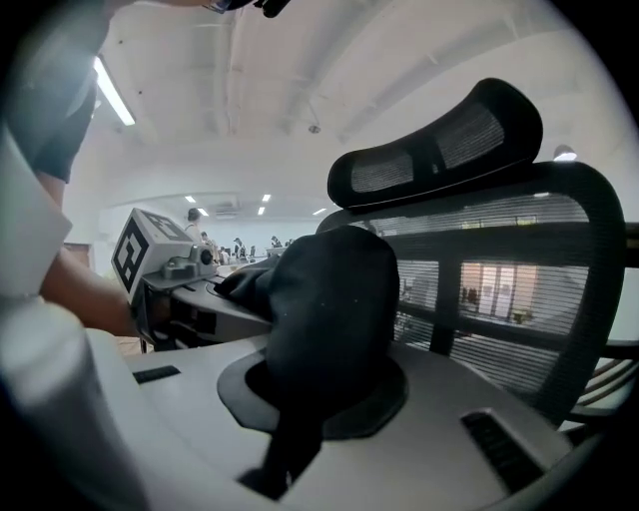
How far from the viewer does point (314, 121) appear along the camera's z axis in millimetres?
2337

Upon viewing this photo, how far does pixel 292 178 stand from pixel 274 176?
1.261ft

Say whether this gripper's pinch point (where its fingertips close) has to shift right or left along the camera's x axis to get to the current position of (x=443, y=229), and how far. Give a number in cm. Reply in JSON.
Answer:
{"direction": "right", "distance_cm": 18.2}

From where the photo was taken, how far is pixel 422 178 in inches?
7.81

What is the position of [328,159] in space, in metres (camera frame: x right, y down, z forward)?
(0.203, -2.252, 3.245)

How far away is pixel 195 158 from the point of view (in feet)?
6.840

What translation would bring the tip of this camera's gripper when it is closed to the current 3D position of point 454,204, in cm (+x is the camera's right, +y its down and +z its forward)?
(19.6, -12.3, 5.9)

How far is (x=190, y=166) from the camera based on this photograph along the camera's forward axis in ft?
6.803

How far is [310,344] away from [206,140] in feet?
12.292

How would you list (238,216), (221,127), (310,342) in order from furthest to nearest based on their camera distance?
(238,216), (221,127), (310,342)

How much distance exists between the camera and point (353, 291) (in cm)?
7.2

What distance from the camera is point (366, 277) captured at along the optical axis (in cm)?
7.5

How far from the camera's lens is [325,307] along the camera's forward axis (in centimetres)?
6.9

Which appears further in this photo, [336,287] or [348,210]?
[348,210]

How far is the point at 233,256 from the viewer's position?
548.8cm

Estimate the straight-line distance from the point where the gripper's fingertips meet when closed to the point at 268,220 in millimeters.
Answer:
6310

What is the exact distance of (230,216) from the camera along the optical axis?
5299 millimetres

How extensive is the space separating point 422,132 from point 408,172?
0.095 metres

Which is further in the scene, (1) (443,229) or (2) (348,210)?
(2) (348,210)

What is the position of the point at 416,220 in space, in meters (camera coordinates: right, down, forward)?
(0.152, -0.053, 0.212)

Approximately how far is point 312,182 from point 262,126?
1576 millimetres

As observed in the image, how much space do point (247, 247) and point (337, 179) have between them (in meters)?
6.128

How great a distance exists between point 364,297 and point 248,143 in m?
3.585

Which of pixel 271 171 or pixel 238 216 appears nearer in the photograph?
pixel 271 171

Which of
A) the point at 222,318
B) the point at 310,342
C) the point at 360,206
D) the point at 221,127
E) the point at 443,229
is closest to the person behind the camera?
the point at 310,342

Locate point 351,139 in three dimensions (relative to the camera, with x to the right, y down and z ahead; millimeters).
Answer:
(776, -2828, 3162)

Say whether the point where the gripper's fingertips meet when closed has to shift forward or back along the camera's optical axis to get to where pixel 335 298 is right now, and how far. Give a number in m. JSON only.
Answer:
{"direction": "back", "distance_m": 0.036}
